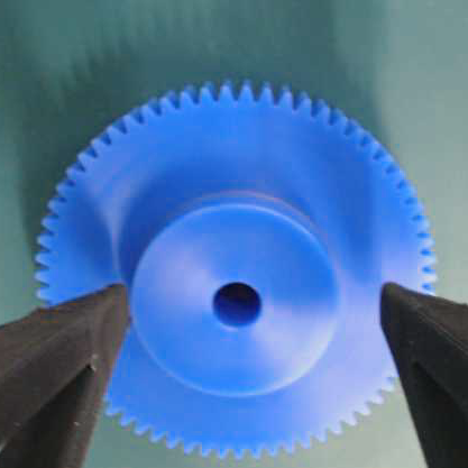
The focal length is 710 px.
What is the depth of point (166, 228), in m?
0.168
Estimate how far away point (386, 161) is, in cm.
17.3
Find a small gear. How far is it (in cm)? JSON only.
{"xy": [253, 219], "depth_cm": 16.8}
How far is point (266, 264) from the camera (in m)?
0.172
